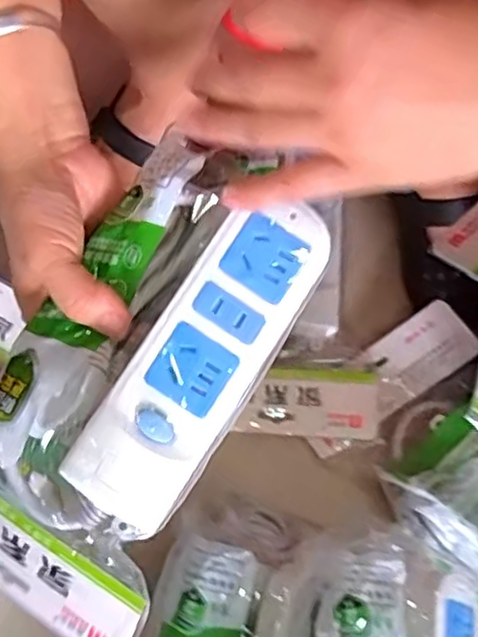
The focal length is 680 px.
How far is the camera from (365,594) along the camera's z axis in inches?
14.87

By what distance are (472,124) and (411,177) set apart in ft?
0.103

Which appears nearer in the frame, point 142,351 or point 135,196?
point 142,351

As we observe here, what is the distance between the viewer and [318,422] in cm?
54.2

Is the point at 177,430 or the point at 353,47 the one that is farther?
the point at 177,430

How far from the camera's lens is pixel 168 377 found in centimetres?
31.2

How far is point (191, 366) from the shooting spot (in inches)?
12.38

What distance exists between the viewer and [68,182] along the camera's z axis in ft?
1.094

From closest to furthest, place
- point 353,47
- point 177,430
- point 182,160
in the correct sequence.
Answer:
1. point 353,47
2. point 177,430
3. point 182,160

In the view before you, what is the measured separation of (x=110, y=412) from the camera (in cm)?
30.1

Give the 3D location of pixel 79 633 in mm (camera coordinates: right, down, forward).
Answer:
(-79, 155, 316)

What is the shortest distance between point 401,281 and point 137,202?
12.29 inches

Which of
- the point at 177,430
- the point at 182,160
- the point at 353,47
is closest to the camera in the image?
the point at 353,47

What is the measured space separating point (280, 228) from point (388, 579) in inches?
8.10

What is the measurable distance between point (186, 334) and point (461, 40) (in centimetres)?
15.7

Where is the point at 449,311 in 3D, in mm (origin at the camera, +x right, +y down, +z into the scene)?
(165, -4, 572)

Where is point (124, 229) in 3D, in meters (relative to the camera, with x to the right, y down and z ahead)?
(-0.058, -0.044, 0.336)

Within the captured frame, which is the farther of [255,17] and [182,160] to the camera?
[182,160]

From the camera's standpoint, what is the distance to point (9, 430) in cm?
30.3

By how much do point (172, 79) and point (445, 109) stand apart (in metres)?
0.261

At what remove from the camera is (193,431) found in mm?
309

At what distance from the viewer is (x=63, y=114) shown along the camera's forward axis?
344mm

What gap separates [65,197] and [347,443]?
32.3cm
